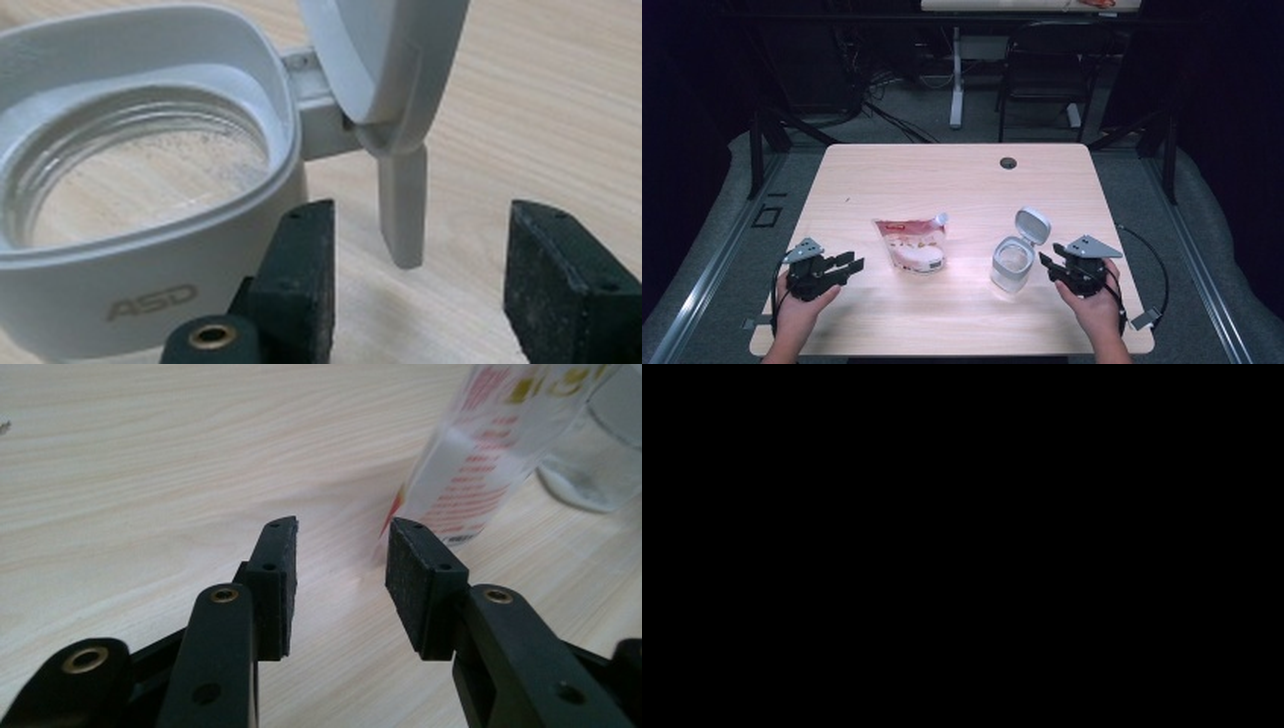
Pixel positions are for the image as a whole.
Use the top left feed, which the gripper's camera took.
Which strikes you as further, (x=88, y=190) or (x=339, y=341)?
(x=88, y=190)

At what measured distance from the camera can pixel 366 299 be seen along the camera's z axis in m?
0.206

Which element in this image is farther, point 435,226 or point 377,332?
point 435,226

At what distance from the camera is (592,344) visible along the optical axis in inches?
2.73

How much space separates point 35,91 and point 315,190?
0.364ft

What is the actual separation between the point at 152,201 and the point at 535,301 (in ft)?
0.624

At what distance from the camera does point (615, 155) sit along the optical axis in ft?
0.819

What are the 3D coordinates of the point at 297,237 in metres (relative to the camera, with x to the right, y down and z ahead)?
(-0.003, 0.009, 0.088)

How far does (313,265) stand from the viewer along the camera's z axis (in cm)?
7.9

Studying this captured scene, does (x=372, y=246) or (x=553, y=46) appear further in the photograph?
(x=553, y=46)

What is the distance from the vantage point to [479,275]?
21.1cm

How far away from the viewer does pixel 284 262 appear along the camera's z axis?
80 mm

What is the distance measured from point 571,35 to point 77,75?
264 mm

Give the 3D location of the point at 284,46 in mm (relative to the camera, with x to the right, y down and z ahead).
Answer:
(-19, -75, 318)

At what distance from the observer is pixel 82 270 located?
0.328ft

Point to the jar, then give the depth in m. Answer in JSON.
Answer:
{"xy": [108, 199], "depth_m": 0.245}

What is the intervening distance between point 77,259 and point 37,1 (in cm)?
30.6

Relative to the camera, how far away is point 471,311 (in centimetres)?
20.0
